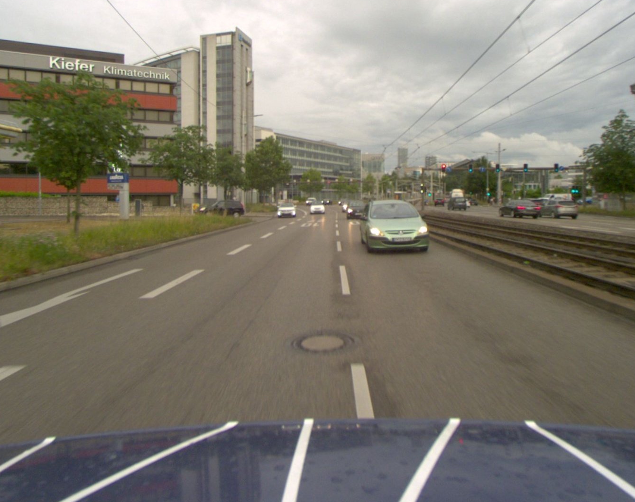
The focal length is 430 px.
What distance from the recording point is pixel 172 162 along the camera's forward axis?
69.0 feet

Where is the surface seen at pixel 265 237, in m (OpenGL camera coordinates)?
(-2.48, 0.67, -20.15)

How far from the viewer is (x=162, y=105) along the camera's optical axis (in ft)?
194

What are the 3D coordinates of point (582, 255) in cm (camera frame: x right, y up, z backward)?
(777, -7, -1299)

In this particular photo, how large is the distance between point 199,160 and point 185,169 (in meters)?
0.84

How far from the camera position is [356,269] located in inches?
415

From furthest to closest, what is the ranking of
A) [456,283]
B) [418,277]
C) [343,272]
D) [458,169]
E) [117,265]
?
[458,169] > [117,265] > [343,272] > [418,277] > [456,283]

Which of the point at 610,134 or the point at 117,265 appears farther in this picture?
the point at 610,134

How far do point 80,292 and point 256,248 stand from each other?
24.7ft

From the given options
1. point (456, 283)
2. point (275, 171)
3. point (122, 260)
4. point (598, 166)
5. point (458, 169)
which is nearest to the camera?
point (456, 283)

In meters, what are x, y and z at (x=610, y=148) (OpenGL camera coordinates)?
(28.72, 10.18, -42.23)

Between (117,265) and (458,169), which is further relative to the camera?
(458,169)

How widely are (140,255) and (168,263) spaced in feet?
7.06

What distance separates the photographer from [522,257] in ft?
41.2

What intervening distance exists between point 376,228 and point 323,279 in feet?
14.7

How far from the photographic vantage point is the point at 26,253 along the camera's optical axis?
1046 centimetres

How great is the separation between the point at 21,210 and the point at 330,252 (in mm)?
35189

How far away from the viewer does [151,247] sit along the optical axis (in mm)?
15349

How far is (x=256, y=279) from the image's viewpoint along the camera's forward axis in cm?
953

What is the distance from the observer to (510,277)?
339 inches

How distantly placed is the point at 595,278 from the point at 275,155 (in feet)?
181

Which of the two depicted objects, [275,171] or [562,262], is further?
[275,171]

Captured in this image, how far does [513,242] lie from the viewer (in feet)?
53.1
